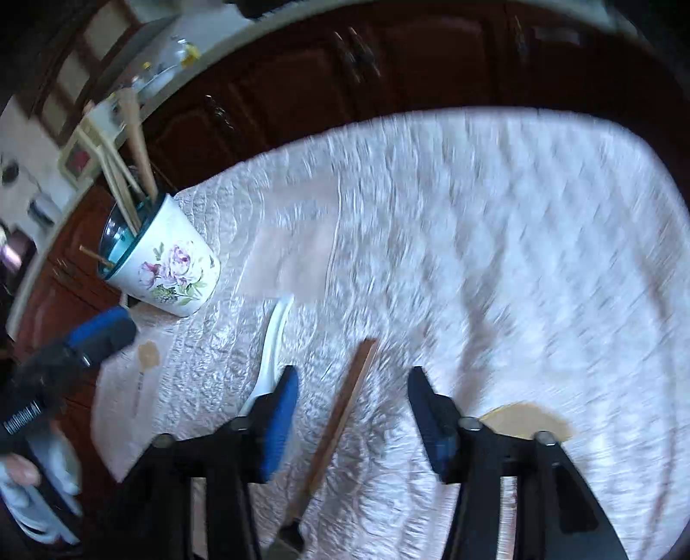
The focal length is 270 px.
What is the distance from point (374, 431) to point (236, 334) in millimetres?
160

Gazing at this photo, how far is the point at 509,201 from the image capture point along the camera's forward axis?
187mm

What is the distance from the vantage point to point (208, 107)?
0.53 m

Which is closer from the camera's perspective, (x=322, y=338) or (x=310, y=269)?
(x=322, y=338)

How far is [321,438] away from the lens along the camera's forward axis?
6.75 inches

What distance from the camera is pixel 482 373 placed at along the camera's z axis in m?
0.15

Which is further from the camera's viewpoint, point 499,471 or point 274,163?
point 274,163

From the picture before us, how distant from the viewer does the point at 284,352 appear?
215mm

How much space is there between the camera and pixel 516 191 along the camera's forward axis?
0.18m

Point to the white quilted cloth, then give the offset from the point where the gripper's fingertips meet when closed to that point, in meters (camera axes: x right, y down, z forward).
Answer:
(495, 241), offset (0.120, -0.090, 0.060)

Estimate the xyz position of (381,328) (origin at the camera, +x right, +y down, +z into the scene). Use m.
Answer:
(0.026, 0.016, 0.197)

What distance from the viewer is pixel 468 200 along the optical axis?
7.99 inches

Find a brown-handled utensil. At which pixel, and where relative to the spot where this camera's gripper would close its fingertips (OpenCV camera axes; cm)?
[340,413], offset (-0.6, 3.9, 4.8)

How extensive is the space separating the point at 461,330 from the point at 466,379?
3.6 cm

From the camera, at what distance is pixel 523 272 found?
0.17 m

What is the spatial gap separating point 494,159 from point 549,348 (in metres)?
0.17

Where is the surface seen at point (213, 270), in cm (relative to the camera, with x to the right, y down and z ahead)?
(-14.1, -3.8, 25.4)

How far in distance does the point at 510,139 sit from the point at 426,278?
168mm
